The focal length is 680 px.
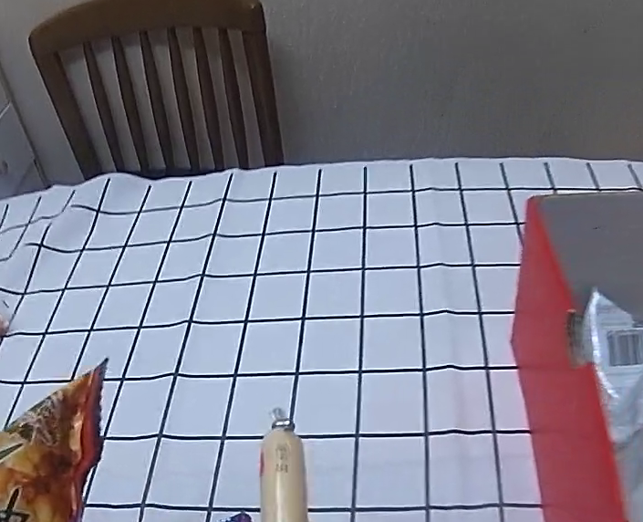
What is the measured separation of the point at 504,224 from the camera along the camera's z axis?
0.487 metres

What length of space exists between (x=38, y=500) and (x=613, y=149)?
1332mm

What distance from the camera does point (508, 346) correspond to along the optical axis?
39.6cm

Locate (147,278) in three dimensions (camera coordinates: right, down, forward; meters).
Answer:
(-0.127, 0.011, 0.487)

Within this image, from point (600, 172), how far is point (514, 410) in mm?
264

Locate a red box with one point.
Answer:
(575,432)

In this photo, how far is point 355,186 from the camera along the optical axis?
543mm

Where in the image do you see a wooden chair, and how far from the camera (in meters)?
(156, 76), 1.155 meters

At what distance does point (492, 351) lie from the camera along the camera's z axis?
39.4 cm

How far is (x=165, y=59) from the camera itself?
1.139 meters

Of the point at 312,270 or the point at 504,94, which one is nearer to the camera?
the point at 312,270

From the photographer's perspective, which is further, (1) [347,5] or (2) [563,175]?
(1) [347,5]

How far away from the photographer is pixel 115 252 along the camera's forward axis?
518 millimetres

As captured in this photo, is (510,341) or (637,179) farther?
(637,179)

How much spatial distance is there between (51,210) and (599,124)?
105.3 centimetres

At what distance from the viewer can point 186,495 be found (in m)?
0.339

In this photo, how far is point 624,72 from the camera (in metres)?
1.166

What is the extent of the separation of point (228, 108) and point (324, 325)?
2.581ft

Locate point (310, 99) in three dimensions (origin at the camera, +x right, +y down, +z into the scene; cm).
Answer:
(-1.8, -29.8, 122.4)

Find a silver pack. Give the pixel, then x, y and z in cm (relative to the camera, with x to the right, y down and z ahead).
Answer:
(630, 368), at (16.5, 5.1, 33.3)
